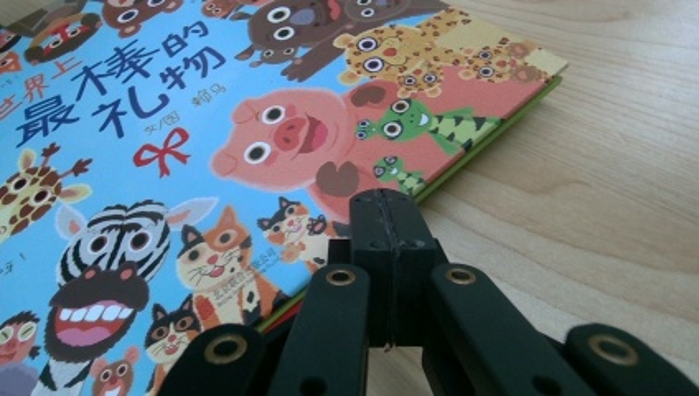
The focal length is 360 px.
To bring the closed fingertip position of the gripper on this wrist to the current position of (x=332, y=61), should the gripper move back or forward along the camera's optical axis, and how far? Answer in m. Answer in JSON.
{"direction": "forward", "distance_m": 0.036}

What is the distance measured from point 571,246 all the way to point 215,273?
109 mm

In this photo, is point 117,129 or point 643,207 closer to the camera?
point 643,207

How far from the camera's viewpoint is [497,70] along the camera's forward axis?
0.407 ft

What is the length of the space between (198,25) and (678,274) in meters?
0.219

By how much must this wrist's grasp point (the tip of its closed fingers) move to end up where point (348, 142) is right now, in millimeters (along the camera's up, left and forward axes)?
(24, 9, 2)

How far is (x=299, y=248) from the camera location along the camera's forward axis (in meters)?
0.094

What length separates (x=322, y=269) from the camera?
0.231 ft

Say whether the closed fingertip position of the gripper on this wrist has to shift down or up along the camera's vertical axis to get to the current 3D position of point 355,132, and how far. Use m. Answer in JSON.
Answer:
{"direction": "up", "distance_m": 0.028}

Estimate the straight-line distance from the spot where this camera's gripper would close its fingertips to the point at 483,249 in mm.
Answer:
39

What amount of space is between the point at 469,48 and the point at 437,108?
0.034 meters

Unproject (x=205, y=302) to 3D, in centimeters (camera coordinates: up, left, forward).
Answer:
(-2.6, 3.6, 9.0)

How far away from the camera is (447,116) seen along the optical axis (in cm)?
12.3

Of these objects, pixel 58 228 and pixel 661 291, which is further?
pixel 58 228

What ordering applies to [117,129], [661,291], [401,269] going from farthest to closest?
[117,129] > [661,291] > [401,269]

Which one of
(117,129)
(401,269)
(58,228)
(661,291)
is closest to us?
(401,269)

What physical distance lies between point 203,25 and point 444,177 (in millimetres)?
146

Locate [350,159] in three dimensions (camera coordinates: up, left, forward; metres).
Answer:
(0.012, 0.000, 0.109)

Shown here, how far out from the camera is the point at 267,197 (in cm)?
10.3

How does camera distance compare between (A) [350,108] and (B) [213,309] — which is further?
(A) [350,108]

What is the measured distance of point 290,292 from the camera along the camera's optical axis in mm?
89

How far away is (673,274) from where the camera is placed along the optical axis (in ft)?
0.347

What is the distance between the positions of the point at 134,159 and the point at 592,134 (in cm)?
17.7

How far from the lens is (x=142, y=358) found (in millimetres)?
89

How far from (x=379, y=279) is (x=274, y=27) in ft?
0.474

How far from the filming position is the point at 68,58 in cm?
18.7

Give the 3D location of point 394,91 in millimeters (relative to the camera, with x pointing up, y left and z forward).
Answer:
(38, -17, 129)
